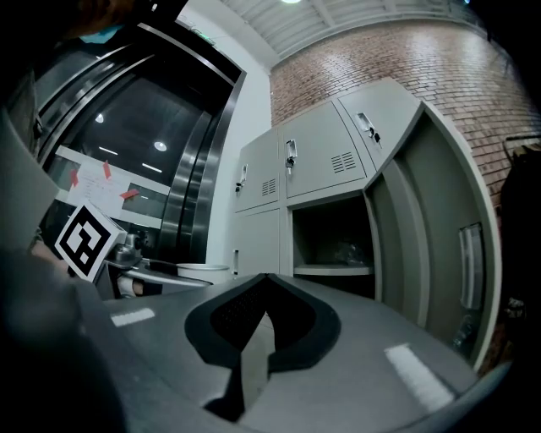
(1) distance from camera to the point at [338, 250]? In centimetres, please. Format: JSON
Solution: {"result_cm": 58.8}
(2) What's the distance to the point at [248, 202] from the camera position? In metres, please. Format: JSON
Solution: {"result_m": 0.571}
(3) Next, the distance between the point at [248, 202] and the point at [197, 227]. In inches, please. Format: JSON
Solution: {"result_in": 9.7}
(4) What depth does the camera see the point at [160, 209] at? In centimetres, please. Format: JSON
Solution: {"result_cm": 53.4}
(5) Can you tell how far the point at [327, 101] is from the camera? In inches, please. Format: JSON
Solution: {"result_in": 17.1}
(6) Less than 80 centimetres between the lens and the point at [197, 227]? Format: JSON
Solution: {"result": true}
